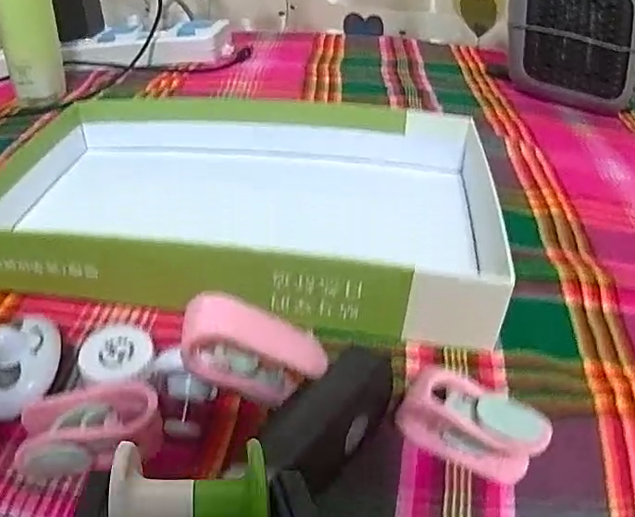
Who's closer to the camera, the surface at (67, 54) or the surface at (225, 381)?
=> the surface at (225, 381)
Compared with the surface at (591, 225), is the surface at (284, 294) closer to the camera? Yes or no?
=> yes
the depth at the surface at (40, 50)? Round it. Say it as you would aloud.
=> forty-one centimetres
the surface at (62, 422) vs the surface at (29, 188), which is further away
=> the surface at (29, 188)
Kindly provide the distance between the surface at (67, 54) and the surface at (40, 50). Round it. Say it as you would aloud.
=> ten centimetres
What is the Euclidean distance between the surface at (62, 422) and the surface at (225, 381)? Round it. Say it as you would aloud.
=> five centimetres
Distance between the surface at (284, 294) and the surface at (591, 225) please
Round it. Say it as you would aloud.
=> nineteen centimetres
